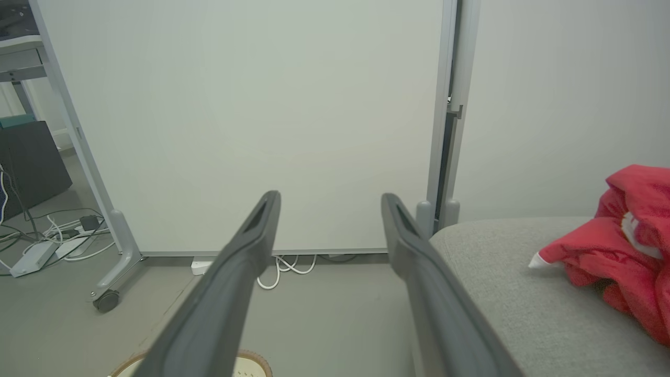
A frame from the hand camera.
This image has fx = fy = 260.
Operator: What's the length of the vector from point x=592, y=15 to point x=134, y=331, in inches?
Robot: 53.4 inches.
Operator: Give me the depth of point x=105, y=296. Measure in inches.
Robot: 28.7 inches.
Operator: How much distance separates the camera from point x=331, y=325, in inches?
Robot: 26.1 inches.
